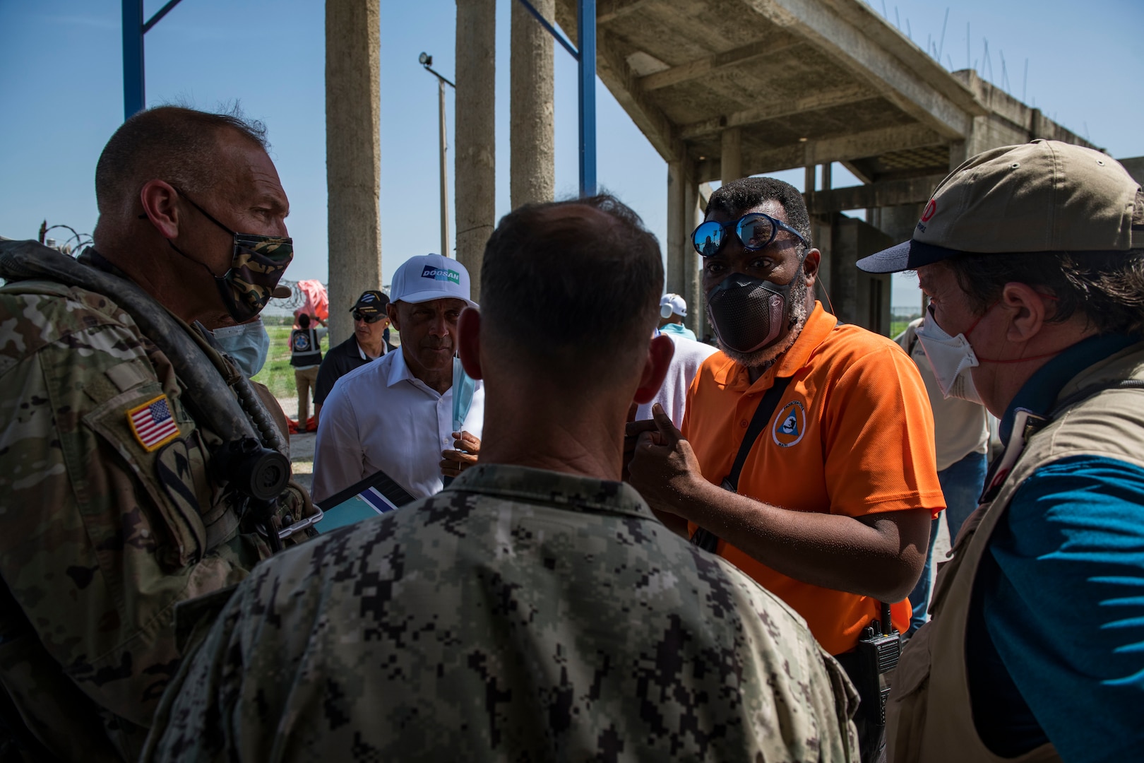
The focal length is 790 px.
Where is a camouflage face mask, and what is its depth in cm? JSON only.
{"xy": [248, 269], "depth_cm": 91.2}
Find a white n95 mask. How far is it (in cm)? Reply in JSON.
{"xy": [948, 360], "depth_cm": 88.3}
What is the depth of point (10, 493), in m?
0.669
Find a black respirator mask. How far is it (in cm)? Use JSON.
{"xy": [748, 311], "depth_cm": 101.8}
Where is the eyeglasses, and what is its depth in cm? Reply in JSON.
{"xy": [743, 229], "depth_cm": 103.4}
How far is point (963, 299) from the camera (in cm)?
77.7
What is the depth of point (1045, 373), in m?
0.722
